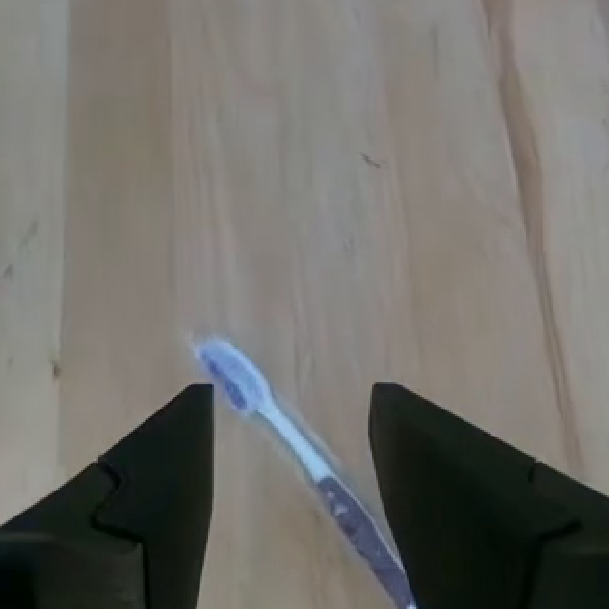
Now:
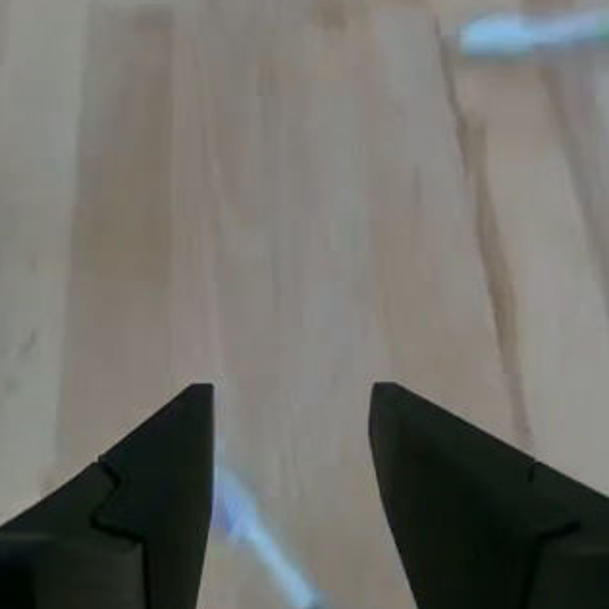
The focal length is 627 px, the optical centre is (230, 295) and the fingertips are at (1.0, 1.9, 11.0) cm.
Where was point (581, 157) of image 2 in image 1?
out of view
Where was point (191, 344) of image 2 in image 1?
[197, 222]
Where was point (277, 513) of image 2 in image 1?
[290, 382]
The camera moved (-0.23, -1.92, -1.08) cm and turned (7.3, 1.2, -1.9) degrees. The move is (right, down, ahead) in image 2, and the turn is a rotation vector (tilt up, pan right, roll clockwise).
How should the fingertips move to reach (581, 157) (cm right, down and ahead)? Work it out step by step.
Match in image 1: out of view, so can't triangulate
Depth ≈ 29.3 cm
Right of the camera ≈ 16.6 cm
Down from the camera ≈ -6.5 cm
From the fingertips = (right, down, depth) - fingertips = (16.6, -6.5, 29.3) - (1.0, 1.9, 11.0) = (15.6, -8.4, 18.3) cm
Between the fingers? no
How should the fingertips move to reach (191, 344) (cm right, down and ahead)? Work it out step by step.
Match in image 1: (197, 222)
Lens distortion: small
With the camera's turn undone = (197, 222) rotated by (-7.3, -1.2, 1.9) degrees = (185, 301)
Parallax in y = 301 - 344 = -43 px
Pixels from centre = 301 - 295 = 6 px
Depth = (focal length × move down - pixels from centre × move ahead) / parallax = (627 × (-1.92) - 6 × (-1.08)) / (-43) = (-1203.84 - (-6.48)) / (-43) = -1197.36 / (-43) = 27.8 cm
Right of the camera = (x - centre x) × depth / focal length = (191 - 230) × 27.8 / 627 = -1.7 cm
Down from the camera = (y - centre y) × depth / focal length = (344 - 295) × 27.8 / 627 = 2.2 cm
From the fingertips = (right, down, depth) - fingertips = (-1.7, 2.2, 27.8) - (1.0, 1.9, 11.0) = (-2.7, 0.3, 16.8) cm
Between the fingers? no
